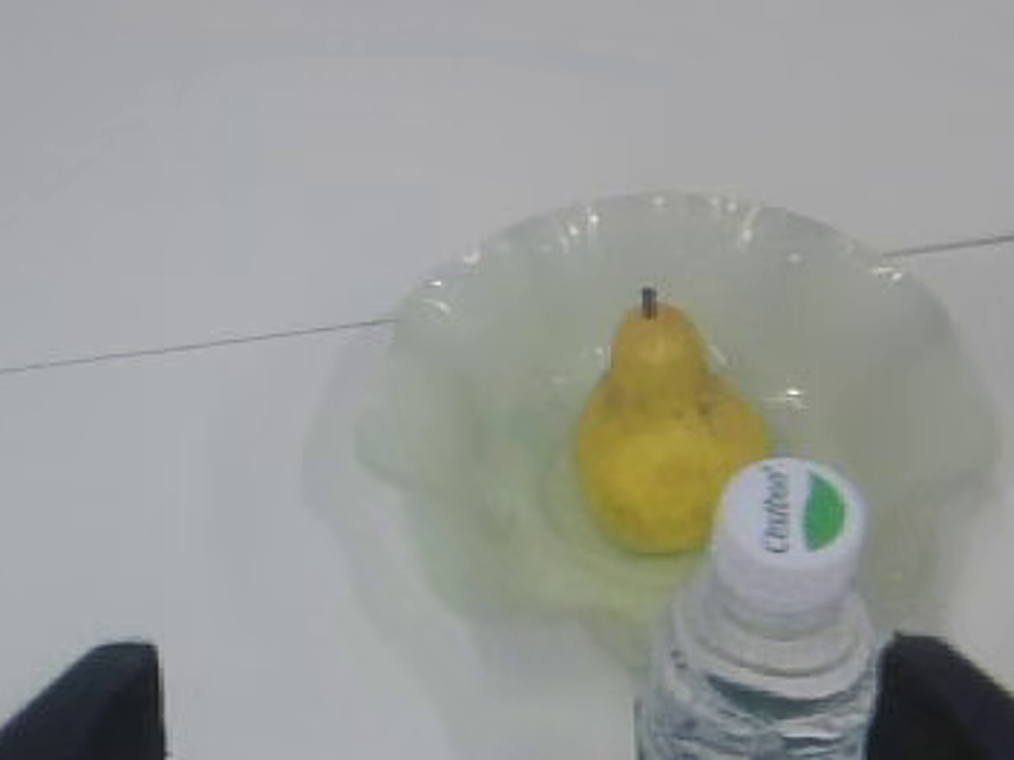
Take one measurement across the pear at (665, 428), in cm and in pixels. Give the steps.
Actual size ≈ 6.7 cm
Opposite edges: (599, 524), (710, 365)
Size in the image = √((710 - 599)² + (524 - 365)²) = 194 px
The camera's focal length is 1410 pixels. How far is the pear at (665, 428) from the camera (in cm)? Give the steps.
Distance from the camera = focal length · actual size / size in the image = 1410 · 6.7 / 194 = 48.7 cm
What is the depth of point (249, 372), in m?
0.592
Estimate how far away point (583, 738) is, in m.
0.472
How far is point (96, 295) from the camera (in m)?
0.631
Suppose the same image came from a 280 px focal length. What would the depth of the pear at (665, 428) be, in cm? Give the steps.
Distance from the camera = focal length · actual size / size in the image = 280 · 6.7 / 194 = 9.7 cm
